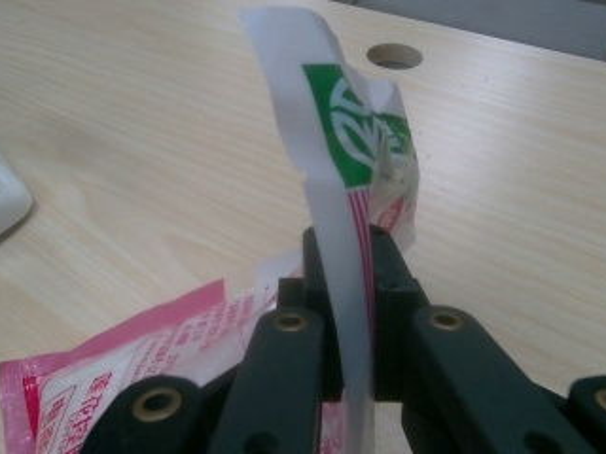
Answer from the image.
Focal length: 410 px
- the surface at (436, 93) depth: 335 millimeters
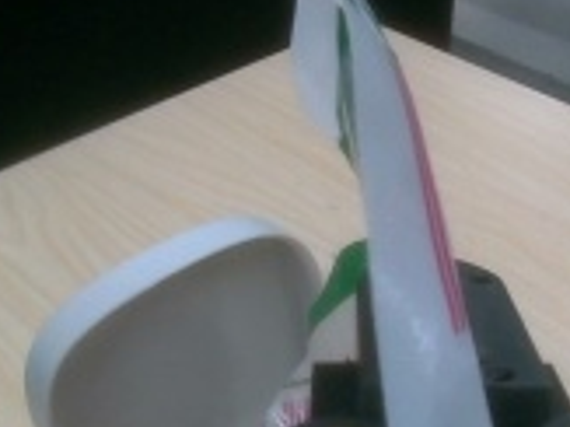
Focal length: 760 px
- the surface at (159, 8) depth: 830 millimeters
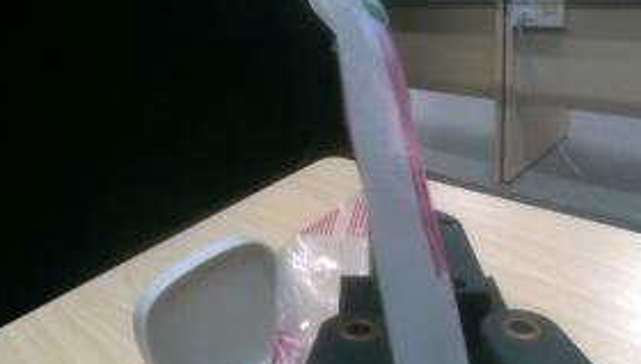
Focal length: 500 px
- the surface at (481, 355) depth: 68 millimeters
